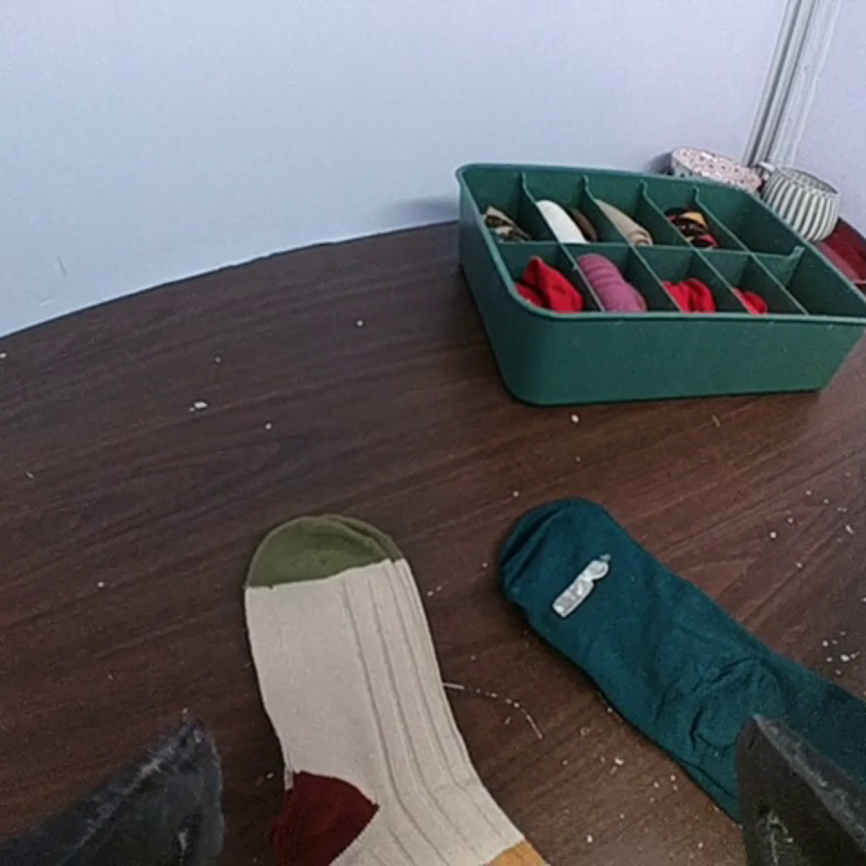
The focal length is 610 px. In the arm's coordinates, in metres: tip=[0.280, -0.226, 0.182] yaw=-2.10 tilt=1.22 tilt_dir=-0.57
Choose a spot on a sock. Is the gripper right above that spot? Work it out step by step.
Sock: pixel (670, 659)
Where the gripper would land: (441, 862)
Gap right in the image: about 0.108 m
Gap up in the image: about 0.093 m
Image right, in the arm's axes = (cos(yaw), sin(yaw)) = (cos(-2.10), sin(-2.10)) = (-0.505, -0.863)
Image up, in the arm's axes = (-sin(yaw), cos(yaw)) = (0.863, -0.505)
Move = gap right * image right + gap up * image up = 0.108 * (-0.505, -0.863) + 0.093 * (0.863, -0.505) = (0.026, -0.140) m
Goal = tip + move = (0.280, -0.226) + (0.026, -0.140) = (0.306, -0.366) m
Distance to move = sqrt(0.026^2 + (-0.140)^2) = 0.142 m
Lined up (within 0.02 m)? 0.142 >= 0.02, so no
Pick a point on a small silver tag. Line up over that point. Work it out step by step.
Small silver tag: pixel (578, 590)
Where the gripper would land: (441, 862)
Gap right in the image: about 0.064 m
Gap up in the image: about 0.132 m
Image right, in the arm's axes = (cos(yaw), sin(yaw)) = (cos(-2.10), sin(-2.10)) = (-0.505, -0.863)
Image up, in the arm's axes = (-sin(yaw), cos(yaw)) = (0.863, -0.505)
Move = gap right * image right + gap up * image up = 0.064 * (-0.505, -0.863) + 0.132 * (0.863, -0.505) = (0.082, -0.122) m
Goal = tip + move = (0.280, -0.226) + (0.082, -0.122) = (0.362, -0.348) m
Distance to move = sqrt(0.082^2 + (-0.122)^2) = 0.147 m
Lined up before moving (within 0.02 m)? 0.147 >= 0.02, so no
